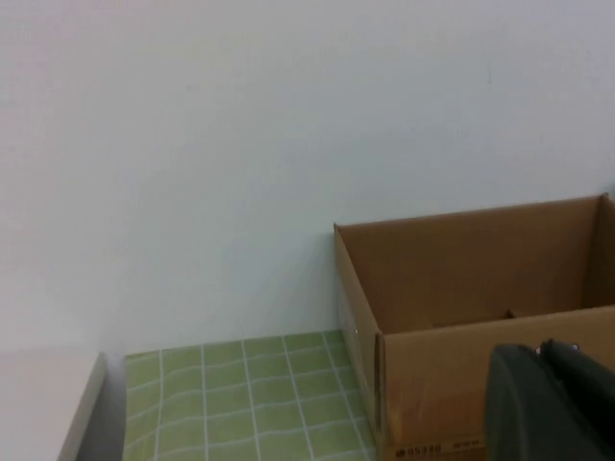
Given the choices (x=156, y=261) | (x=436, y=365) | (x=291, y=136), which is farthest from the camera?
(x=156, y=261)

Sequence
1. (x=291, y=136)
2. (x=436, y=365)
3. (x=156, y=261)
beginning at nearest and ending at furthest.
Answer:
(x=436, y=365) → (x=291, y=136) → (x=156, y=261)

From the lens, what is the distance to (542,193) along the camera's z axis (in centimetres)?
66.2

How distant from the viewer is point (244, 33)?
0.550m

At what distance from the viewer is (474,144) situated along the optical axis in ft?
2.053

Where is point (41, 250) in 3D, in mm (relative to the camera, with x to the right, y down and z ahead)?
(-287, 13, 641)

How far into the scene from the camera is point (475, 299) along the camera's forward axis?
26.92 inches

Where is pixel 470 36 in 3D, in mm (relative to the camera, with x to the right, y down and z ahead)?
(162, -197, 570)

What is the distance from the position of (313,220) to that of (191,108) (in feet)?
0.592

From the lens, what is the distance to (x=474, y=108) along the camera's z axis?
1.986 feet

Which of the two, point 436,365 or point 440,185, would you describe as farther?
point 440,185

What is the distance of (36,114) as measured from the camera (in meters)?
0.572

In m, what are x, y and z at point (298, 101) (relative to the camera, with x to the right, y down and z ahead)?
(-0.006, -0.139, 0.586)

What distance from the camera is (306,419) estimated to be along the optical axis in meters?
0.598

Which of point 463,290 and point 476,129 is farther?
point 463,290

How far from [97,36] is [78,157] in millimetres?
123

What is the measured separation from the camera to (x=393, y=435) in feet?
1.624

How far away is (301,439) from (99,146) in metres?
0.357

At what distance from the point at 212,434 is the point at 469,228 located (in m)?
0.349

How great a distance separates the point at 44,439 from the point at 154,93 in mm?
360

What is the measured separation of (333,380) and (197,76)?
1.168ft

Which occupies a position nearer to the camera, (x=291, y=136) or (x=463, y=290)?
(x=291, y=136)

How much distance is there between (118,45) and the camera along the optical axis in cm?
54.7
